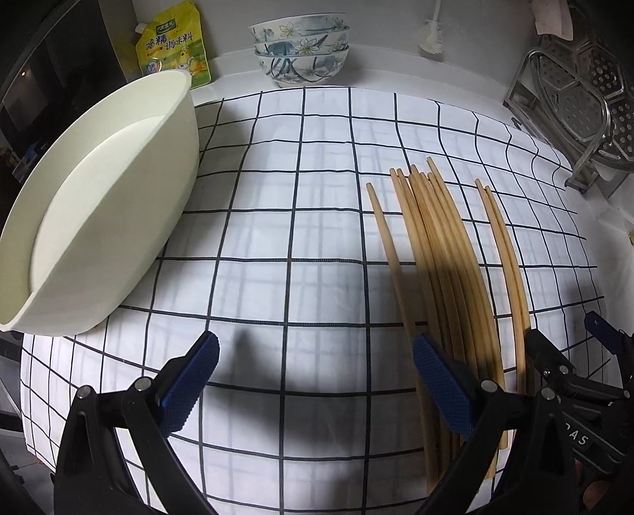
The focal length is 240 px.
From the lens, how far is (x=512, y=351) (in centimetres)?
12.1

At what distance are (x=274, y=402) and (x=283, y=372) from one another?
0.02 meters

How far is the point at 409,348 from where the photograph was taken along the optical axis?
0.418ft

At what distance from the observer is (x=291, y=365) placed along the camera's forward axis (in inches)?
4.90

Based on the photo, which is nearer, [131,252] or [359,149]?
[131,252]

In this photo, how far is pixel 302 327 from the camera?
0.437 ft

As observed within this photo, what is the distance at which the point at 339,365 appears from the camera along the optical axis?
0.409 feet

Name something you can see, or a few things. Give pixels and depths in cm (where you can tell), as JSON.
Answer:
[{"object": "white checked cloth", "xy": [301, 222], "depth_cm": 16.2}, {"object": "yellow seasoning pouch", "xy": [170, 44]}, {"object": "cream basin", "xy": [91, 222]}]

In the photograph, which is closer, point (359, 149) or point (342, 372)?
point (342, 372)

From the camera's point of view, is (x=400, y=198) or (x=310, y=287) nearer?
(x=310, y=287)

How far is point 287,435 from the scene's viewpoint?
0.351 feet

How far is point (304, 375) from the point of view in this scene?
0.12 m

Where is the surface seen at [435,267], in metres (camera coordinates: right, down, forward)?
(0.078, 0.001, 0.146)

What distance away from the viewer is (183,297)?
13.9 cm

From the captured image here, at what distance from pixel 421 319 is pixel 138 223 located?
0.17 meters

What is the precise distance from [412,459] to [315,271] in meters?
0.13

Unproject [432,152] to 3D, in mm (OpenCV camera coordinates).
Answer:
(112, -110, 197)

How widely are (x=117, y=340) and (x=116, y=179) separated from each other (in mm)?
115
